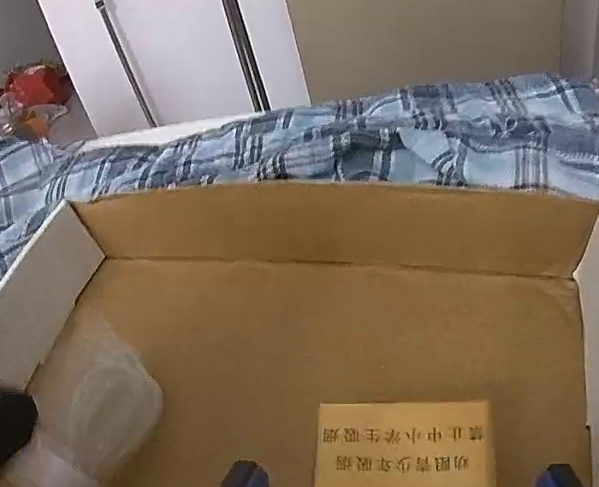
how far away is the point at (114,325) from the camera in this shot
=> Its depth is about 23.0 centimetres.
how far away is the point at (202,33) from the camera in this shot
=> Its depth is about 153.9 centimetres.
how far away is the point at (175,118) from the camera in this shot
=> Its depth is about 177.8 centimetres.
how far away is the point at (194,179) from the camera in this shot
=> Its depth is about 28.6 centimetres.
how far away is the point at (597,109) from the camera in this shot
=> Its depth is about 27.3 centimetres.
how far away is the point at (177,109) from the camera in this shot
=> Its depth is about 175.2 centimetres.
